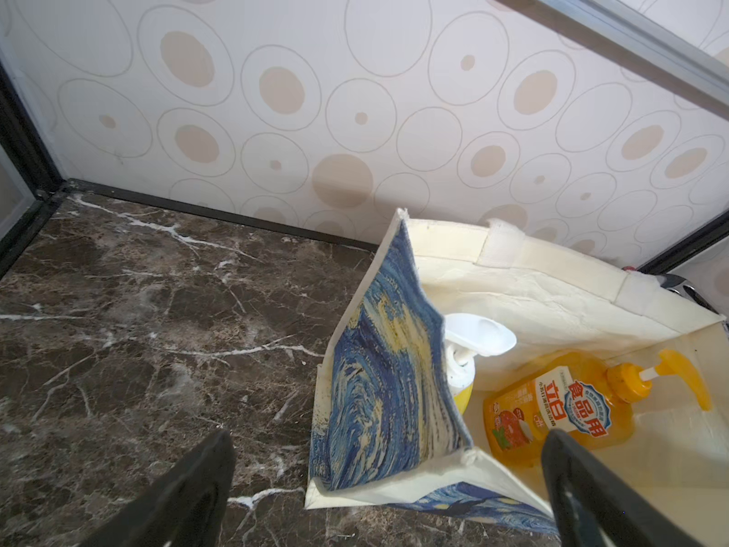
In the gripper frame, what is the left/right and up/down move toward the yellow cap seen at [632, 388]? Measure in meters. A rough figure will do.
right 0.25 meters, down 0.15 meters

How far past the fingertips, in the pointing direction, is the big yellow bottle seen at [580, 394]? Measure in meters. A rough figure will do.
0.19 meters

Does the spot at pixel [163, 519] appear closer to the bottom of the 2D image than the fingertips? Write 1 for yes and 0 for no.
1

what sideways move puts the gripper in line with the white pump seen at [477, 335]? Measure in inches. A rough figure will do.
right 2 inches

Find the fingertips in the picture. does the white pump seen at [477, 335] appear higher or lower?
higher

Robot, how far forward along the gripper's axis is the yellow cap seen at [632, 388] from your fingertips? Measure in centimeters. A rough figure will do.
17 centimeters

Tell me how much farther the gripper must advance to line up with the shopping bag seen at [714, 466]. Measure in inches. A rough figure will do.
5 inches

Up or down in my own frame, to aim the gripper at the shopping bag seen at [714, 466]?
down

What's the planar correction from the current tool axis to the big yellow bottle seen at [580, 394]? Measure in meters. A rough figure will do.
right 0.22 meters, down 0.18 meters

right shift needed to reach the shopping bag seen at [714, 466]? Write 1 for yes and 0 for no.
1

